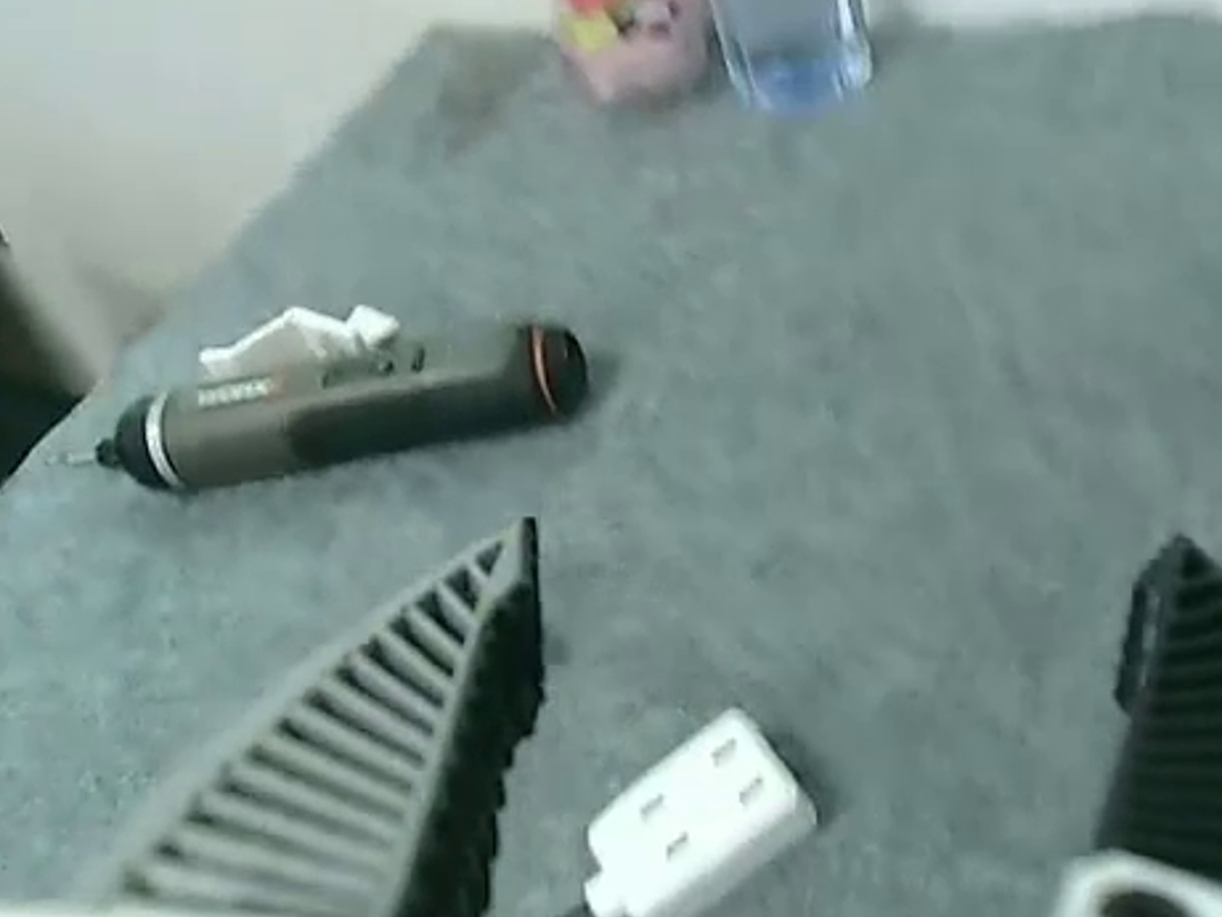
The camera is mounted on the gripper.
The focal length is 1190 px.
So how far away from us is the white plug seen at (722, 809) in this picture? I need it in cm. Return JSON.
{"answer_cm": 28.1}
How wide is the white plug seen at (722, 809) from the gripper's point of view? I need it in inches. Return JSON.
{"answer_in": 1.3}
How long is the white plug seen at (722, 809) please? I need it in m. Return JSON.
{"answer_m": 0.056}
